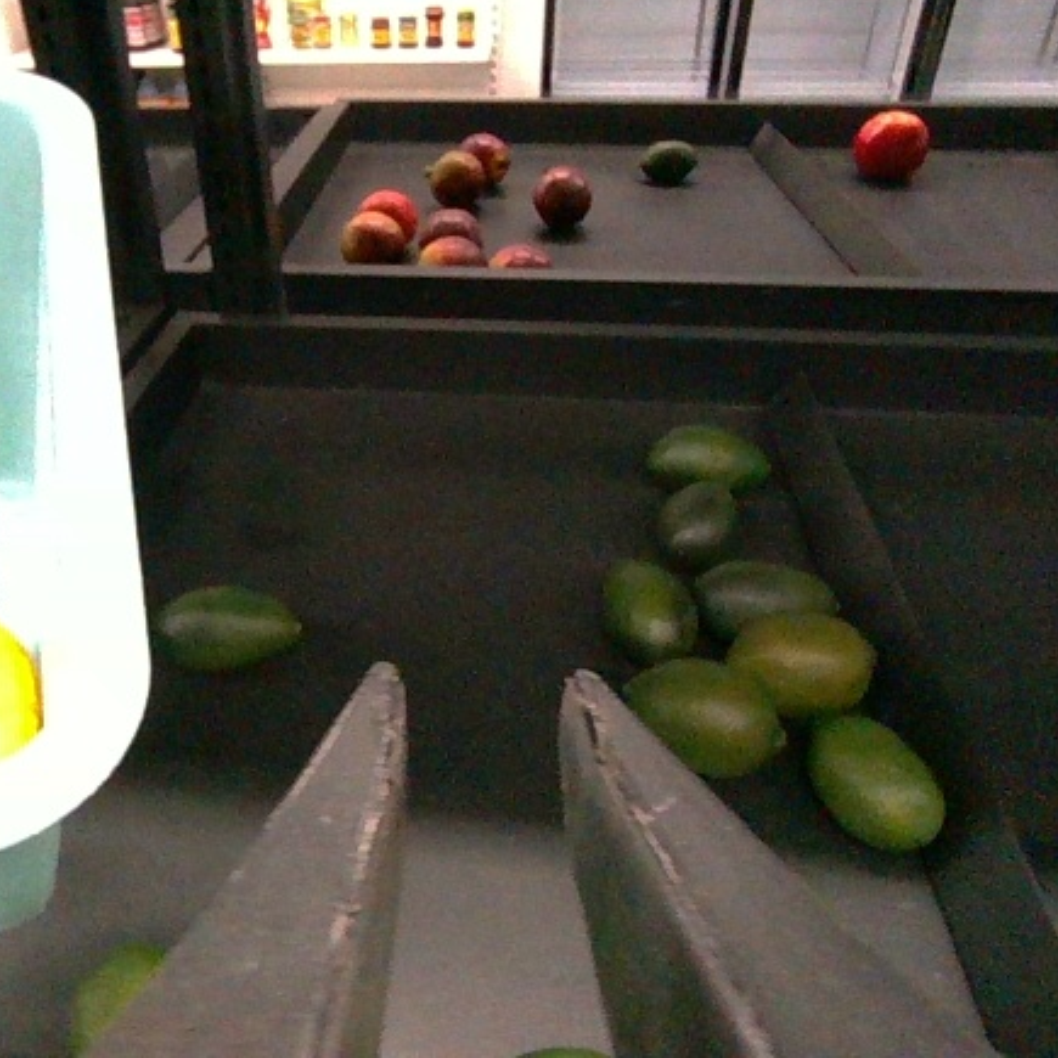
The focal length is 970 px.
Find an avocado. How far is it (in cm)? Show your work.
Pixel: (743, 589)
Endpoints: (698, 609), (818, 578)
Span in the image = sqrt((818 - 698)^2 + (609 - 578)^2) = 124 px
Real span ≈ 8.4 cm
Depth = focal length * real span / span in the image = 970 * 8.4 / 124 = 65.7 cm
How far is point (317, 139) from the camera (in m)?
1.429
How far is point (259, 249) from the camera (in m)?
0.945
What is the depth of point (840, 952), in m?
0.064
